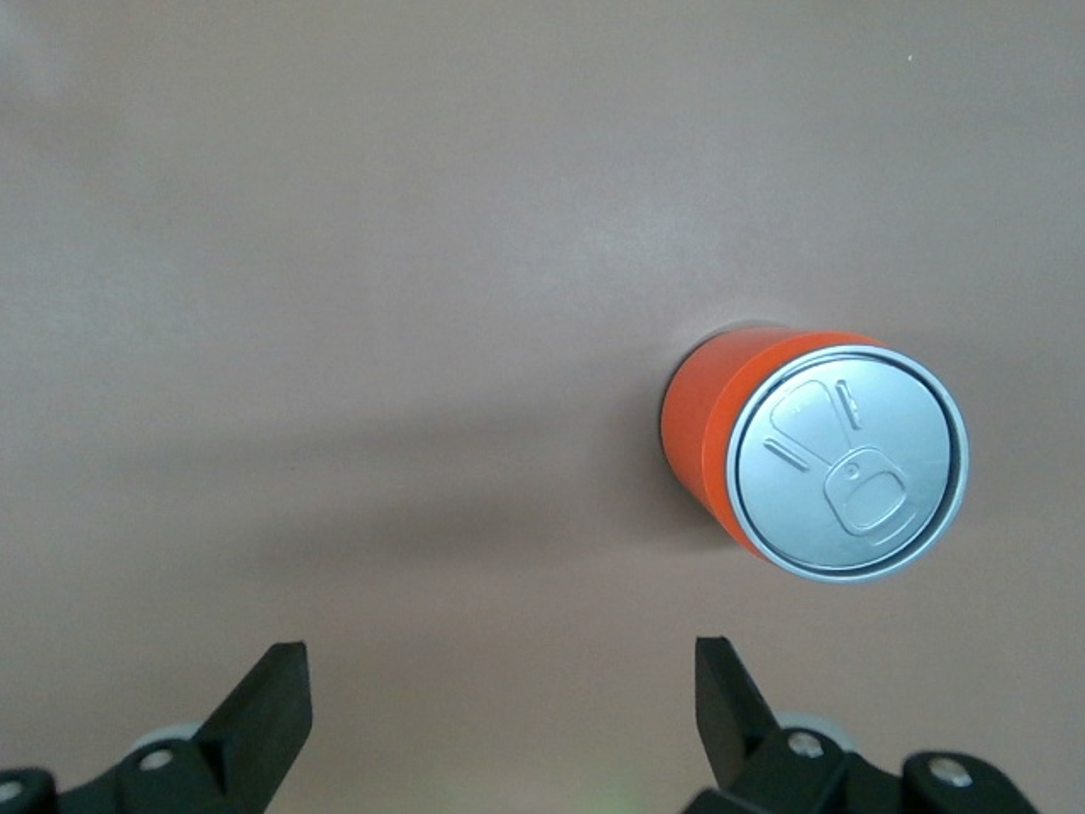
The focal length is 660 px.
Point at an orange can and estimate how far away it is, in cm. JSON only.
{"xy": [819, 441], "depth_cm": 43.5}
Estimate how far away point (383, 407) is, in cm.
63.9
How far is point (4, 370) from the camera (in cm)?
63.7
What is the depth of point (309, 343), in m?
0.63
